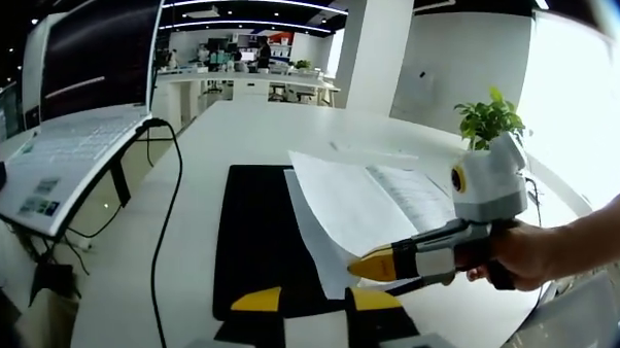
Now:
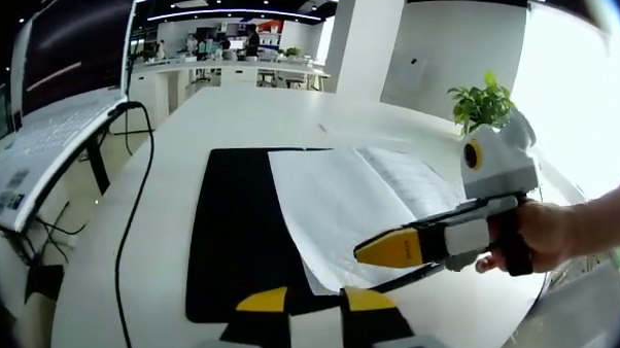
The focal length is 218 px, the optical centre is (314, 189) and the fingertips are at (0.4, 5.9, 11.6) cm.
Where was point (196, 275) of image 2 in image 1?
[222, 279]
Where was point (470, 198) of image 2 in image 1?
[458, 217]
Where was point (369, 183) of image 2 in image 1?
[377, 199]
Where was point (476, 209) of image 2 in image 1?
[454, 233]
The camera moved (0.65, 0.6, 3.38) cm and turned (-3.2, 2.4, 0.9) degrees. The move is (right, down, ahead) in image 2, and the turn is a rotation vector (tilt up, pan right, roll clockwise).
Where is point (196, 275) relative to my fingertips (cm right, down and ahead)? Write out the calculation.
Match in image 1: (222, 279)
Lens distortion: too large to triangulate
Estimated depth ~ 17.7 cm
Right of the camera ~ -11.6 cm
Down from the camera ~ 8.4 cm
Offset = (right, down, depth) - fingertips = (-11.6, 8.4, 17.7) - (0.4, 5.9, 11.6) = (-12.0, 2.5, 6.1) cm
Is that point where the fingertips would close? no
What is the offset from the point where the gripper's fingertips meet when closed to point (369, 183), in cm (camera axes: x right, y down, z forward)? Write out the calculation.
Match in image 1: (377, 199)
Lens distortion: small
Corrected for the turn = (377, 199) rotated by (3.2, -2.4, -0.9) degrees = (367, 186)
Parallax in y = 186 - 183 = 3 px, too small to triangulate
Estimated depth ~ 35.0 cm
Right of the camera = (x - centre x) * depth / focal length = (369 - 314) * 35.0 / 218 = 8.8 cm
Down from the camera = (y - centre y) * depth / focal length = (183 - 189) * 35.0 / 218 = -1.0 cm
Offset = (right, down, depth) - fingertips = (8.8, -1.0, 35.0) - (0.4, 5.9, 11.6) = (8.4, -6.9, 23.4) cm
Is that point where the fingertips would close? no
